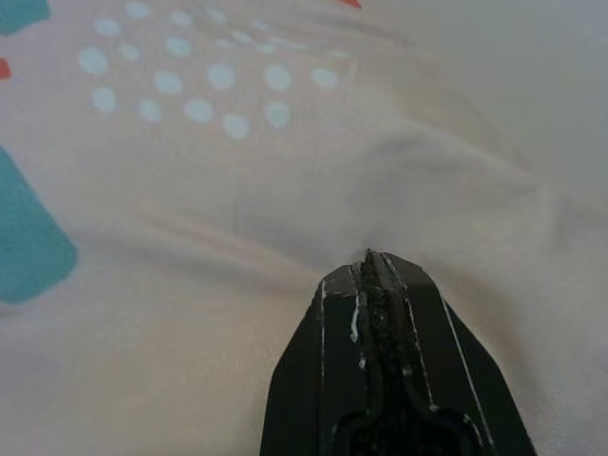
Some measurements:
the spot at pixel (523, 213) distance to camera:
0.11 m
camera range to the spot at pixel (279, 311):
0.10 m
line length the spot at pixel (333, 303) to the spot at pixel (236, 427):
0.03 m
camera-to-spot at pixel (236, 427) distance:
0.09 m
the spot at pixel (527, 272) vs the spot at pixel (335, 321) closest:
the spot at pixel (335, 321)
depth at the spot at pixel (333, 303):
0.08 m
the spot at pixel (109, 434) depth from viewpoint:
0.09 m
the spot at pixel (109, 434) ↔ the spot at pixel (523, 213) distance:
0.10 m
